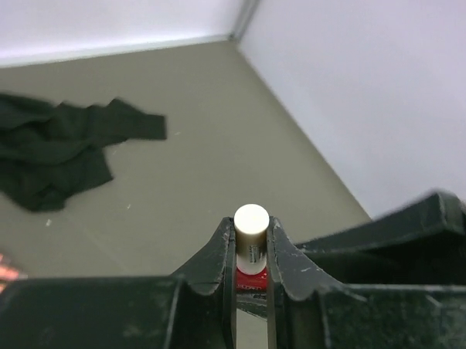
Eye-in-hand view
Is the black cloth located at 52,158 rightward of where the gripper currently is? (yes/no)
no
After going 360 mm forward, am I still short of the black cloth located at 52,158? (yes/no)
no
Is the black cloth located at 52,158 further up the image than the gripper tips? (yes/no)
yes
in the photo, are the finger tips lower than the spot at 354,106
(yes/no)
yes
